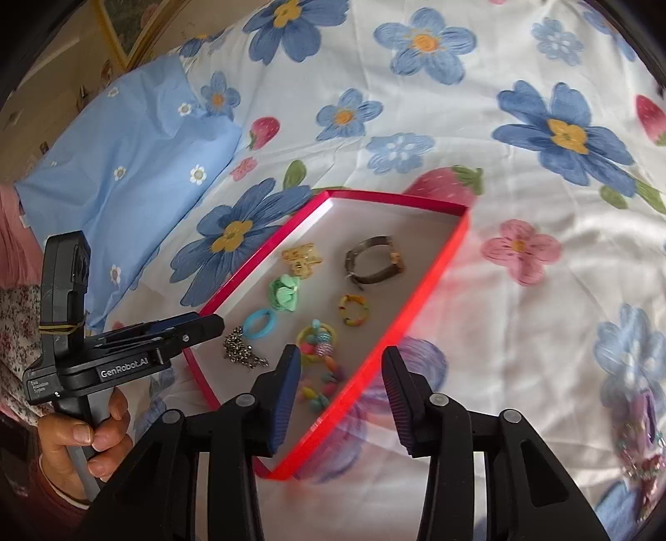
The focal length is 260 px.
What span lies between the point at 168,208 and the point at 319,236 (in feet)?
1.393

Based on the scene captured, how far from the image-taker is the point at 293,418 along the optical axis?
17.2cm

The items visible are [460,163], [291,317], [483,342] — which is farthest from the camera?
[460,163]

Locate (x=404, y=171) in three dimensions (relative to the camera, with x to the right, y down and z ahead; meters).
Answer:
(0.097, -0.165, 0.340)

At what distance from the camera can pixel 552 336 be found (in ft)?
0.446

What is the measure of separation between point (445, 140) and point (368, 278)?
273mm

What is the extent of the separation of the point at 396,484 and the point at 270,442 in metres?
0.101

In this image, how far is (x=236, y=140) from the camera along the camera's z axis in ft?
1.880

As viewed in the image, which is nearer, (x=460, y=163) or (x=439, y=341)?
(x=439, y=341)

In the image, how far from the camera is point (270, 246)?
31.2 cm

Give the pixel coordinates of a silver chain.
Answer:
(244, 350)

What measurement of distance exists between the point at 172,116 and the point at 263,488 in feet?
2.911

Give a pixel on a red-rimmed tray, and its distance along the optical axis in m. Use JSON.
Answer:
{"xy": [421, 300], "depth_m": 0.187}

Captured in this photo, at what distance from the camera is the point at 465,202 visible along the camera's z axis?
0.251m

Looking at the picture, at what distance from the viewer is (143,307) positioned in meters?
0.358

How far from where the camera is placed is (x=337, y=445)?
0.148 meters

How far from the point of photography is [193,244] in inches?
16.54

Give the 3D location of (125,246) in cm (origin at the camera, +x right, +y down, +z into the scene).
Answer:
(-47.7, -8.5, 42.8)

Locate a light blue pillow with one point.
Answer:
(125, 175)

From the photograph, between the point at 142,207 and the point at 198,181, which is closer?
the point at 142,207
